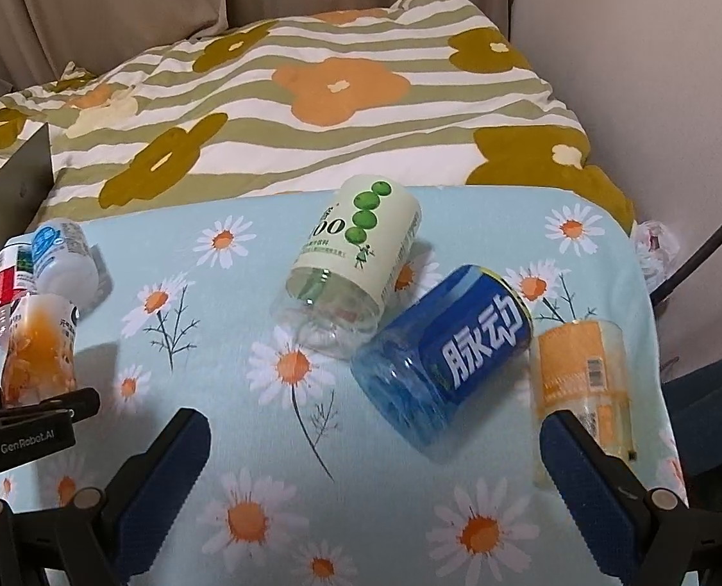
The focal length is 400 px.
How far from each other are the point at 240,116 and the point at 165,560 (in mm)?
725

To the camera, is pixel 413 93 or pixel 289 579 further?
pixel 413 93

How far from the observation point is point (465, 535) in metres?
0.19

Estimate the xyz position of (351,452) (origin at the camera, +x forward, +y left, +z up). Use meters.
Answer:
(0.219, 0.006, -0.094)

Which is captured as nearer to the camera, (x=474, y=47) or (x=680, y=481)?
(x=680, y=481)

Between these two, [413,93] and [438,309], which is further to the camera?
[413,93]

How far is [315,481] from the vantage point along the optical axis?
0.691 feet

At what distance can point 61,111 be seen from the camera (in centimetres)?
85.3

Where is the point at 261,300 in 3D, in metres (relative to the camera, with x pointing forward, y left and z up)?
(0.281, 0.072, -0.005)

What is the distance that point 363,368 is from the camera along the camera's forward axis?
0.20 metres

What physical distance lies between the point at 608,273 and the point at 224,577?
33.4 centimetres

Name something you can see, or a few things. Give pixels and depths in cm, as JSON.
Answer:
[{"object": "blue cup", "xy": [448, 356], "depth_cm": 18.3}, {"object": "green-label cup", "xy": [351, 264], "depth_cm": 21.7}, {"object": "orange cup", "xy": [585, 378], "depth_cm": 17.1}, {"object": "flowered striped duvet", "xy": [306, 90], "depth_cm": 75.7}]

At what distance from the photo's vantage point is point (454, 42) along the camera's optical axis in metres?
0.84

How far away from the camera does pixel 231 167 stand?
2.035 ft

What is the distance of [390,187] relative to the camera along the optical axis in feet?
0.81

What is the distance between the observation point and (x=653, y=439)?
6.19 inches

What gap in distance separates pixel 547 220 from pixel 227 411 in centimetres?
28.6

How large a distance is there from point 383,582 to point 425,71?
2.960 ft
